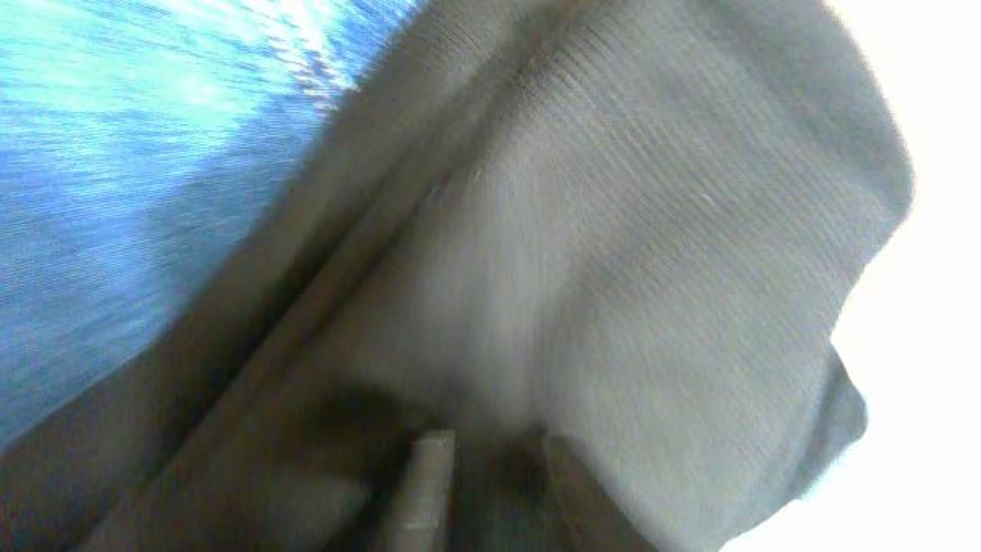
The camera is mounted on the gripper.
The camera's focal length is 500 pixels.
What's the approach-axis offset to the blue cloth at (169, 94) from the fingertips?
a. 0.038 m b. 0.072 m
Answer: a
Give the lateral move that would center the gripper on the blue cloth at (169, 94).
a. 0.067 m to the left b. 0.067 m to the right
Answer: a
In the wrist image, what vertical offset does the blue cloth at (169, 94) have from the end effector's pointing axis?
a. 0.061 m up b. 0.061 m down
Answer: a
